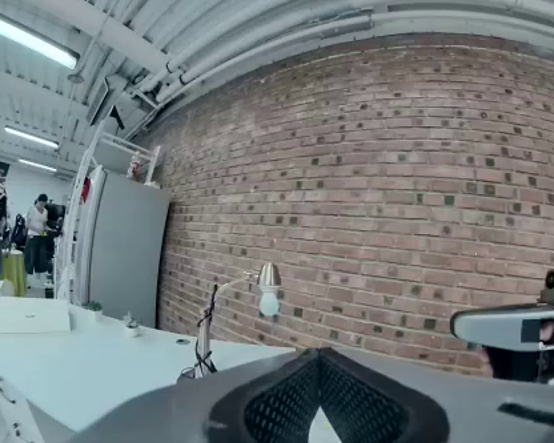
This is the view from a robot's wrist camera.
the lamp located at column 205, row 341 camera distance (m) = 0.47
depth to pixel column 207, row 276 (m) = 1.21
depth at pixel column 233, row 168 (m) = 1.27
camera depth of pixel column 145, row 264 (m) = 1.35
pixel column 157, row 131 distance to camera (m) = 2.25
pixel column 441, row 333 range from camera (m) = 0.50
